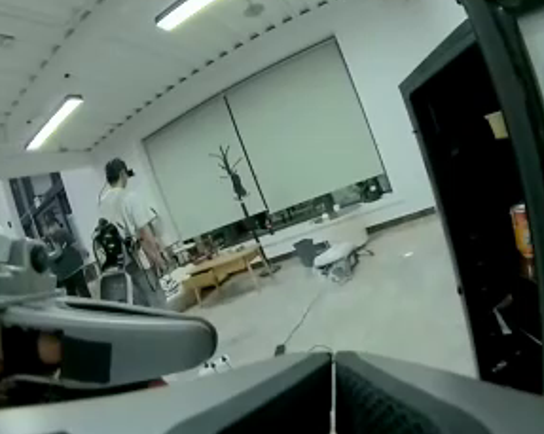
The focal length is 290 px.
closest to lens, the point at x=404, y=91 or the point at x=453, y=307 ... the point at x=404, y=91
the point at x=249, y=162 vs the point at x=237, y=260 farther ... the point at x=249, y=162
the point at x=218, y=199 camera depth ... 14 feet
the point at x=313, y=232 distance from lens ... 11 feet
